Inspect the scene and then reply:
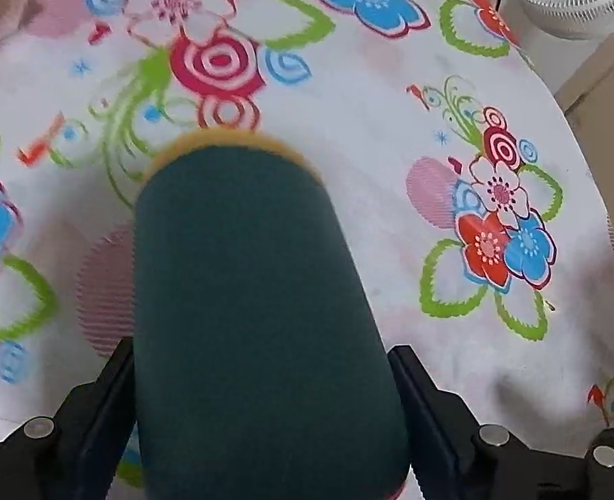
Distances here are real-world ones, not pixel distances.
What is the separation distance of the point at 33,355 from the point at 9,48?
179 mm

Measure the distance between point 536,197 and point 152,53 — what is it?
228 mm

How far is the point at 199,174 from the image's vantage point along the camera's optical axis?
10.9 centimetres

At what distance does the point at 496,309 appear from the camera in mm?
186

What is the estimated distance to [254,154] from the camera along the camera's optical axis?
115mm

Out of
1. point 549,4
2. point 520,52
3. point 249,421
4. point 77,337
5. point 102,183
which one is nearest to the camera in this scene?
point 249,421

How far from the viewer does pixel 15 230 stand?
0.491 feet

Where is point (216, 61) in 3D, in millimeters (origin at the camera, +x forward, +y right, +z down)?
(200, -46, -99)

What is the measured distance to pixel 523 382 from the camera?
0.177 meters

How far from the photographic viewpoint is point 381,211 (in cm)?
19.0

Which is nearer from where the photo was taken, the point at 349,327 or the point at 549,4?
the point at 349,327

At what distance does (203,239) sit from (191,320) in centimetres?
2.1

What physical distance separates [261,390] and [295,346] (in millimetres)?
12

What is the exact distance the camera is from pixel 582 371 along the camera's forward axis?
0.187 metres

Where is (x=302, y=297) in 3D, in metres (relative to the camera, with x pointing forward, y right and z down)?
(0.097, -0.001, 0.011)

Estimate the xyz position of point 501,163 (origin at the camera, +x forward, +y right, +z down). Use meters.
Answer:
(0.219, 0.112, -0.048)

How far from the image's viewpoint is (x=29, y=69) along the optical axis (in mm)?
177

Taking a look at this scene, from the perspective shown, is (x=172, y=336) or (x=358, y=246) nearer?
(x=172, y=336)

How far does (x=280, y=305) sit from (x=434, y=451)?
0.047m

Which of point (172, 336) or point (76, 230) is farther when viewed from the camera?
point (76, 230)

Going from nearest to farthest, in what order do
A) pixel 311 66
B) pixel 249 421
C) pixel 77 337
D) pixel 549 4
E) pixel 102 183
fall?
1. pixel 249 421
2. pixel 77 337
3. pixel 102 183
4. pixel 311 66
5. pixel 549 4

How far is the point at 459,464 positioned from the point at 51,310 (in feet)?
0.496

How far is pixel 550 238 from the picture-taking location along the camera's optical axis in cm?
20.9
